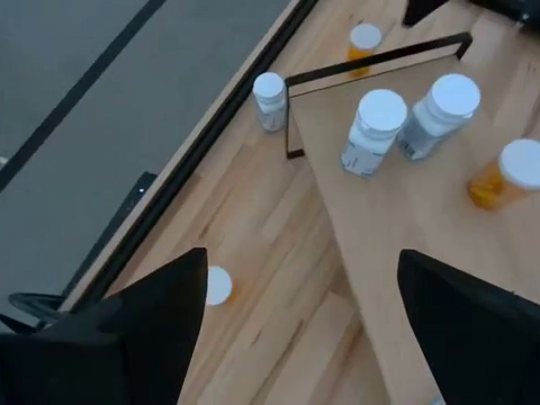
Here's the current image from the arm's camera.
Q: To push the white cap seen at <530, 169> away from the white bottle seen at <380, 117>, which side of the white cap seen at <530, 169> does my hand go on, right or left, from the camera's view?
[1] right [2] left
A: [2] left
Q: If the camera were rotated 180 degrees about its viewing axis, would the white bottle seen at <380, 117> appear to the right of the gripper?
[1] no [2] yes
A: [1] no
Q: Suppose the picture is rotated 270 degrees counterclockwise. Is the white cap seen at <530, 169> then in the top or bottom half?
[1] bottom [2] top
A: [1] bottom
